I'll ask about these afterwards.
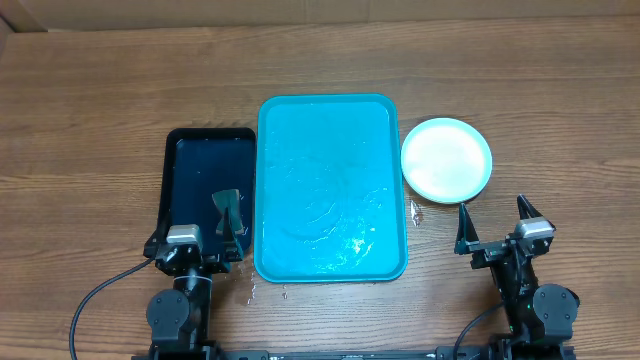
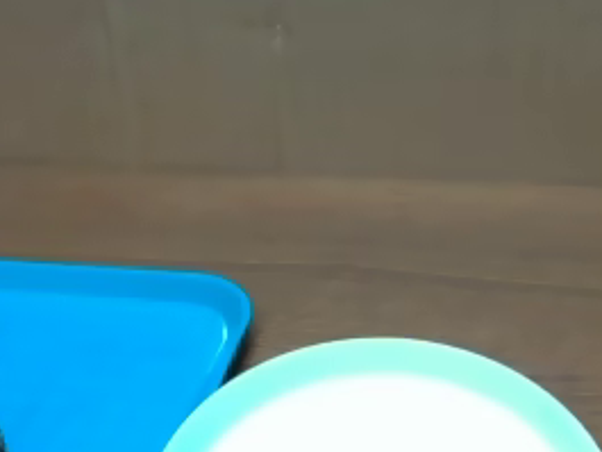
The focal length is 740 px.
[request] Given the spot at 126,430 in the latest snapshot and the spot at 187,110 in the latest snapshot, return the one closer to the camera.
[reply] spot at 126,430 in the latest snapshot
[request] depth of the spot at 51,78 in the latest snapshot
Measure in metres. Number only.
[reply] 0.68
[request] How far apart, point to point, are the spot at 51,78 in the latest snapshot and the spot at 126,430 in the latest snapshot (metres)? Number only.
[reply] 0.41
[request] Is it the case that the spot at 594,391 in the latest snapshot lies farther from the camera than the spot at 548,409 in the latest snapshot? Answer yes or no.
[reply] yes
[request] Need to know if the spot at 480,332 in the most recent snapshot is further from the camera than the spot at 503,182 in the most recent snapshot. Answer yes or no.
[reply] no
